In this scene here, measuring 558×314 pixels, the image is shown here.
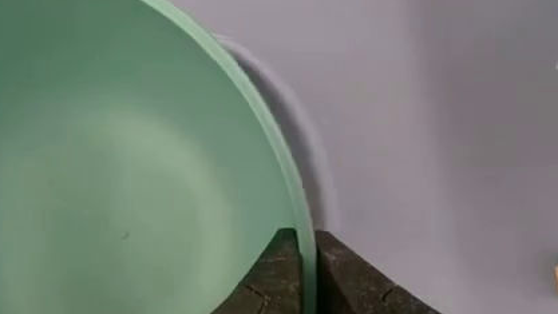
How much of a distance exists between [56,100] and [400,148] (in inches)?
6.90

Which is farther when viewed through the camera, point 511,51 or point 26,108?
point 511,51

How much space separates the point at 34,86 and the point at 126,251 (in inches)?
2.48

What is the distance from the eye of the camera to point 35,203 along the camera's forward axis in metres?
0.150

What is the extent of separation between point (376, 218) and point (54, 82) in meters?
0.175

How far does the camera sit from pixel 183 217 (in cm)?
14.8

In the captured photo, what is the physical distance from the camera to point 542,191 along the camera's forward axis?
24.0cm

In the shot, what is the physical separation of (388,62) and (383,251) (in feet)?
0.348

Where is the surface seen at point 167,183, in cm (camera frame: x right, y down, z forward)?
(-3.8, 0.9, 14.8)

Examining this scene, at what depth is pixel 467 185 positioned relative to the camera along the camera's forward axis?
0.794 ft

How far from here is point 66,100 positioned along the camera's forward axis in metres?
0.142

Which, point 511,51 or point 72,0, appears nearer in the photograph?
point 72,0

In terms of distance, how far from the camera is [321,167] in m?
0.246

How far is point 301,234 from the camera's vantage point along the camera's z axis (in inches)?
3.66

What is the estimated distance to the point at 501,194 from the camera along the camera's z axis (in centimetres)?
24.1

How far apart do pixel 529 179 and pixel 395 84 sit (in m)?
0.089

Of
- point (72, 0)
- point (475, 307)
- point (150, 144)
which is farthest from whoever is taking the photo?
point (475, 307)

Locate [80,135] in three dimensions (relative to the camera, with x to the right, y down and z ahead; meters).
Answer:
(-0.068, -0.007, 0.147)

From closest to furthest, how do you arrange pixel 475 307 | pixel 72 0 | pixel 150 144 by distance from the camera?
pixel 72 0
pixel 150 144
pixel 475 307

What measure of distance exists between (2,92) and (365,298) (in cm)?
12.9

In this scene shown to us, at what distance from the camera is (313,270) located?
0.089m

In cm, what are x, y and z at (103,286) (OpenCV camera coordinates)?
(-6.3, 4.7, 15.1)

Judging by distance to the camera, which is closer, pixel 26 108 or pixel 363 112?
pixel 26 108
